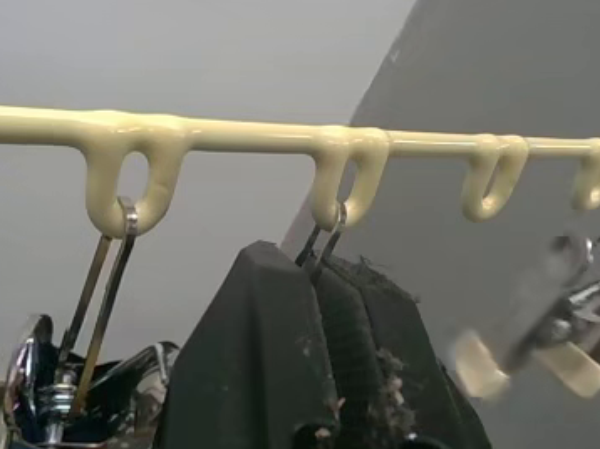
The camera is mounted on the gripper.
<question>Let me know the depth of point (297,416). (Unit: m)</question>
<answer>0.063</answer>
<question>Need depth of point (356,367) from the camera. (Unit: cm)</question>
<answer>7.3</answer>
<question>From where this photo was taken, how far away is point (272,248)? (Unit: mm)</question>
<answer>92</answer>
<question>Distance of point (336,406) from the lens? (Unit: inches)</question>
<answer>2.6</answer>
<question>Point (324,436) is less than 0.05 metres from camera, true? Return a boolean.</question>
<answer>false</answer>
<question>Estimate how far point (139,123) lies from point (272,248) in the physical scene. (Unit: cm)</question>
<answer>2.8</answer>
